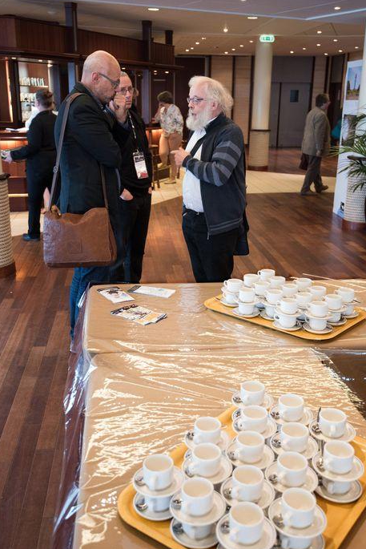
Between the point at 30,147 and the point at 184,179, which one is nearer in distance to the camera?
the point at 184,179

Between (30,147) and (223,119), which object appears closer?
(223,119)

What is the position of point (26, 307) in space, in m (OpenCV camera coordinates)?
(-1.25, 0.26, 4.32)

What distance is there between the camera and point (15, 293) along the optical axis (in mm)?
4615

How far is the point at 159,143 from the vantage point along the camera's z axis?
10727 millimetres

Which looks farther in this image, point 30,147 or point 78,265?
point 30,147

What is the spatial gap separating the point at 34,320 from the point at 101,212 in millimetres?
1582

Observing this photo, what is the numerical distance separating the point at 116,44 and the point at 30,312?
7802 mm

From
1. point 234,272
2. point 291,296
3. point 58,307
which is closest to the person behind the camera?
point 291,296

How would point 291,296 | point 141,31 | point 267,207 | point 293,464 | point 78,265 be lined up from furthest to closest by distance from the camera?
point 141,31 > point 267,207 > point 78,265 > point 291,296 > point 293,464

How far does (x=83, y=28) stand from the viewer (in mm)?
11390

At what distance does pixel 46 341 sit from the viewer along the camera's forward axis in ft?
12.1

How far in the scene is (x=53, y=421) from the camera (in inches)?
109

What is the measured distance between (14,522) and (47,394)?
963 millimetres

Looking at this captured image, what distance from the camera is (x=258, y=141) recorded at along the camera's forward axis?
12.9 metres

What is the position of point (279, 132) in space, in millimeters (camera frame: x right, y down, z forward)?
(3445, -5083, 19271)

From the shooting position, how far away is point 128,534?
1067 millimetres

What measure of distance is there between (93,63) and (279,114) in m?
17.4

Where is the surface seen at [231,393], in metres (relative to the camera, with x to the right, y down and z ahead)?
(0.14, 0.35, 1.59)

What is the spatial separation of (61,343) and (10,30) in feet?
21.4

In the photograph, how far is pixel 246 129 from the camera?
18490 mm

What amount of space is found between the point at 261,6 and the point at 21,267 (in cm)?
436

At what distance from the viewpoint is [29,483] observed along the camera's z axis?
2.33m
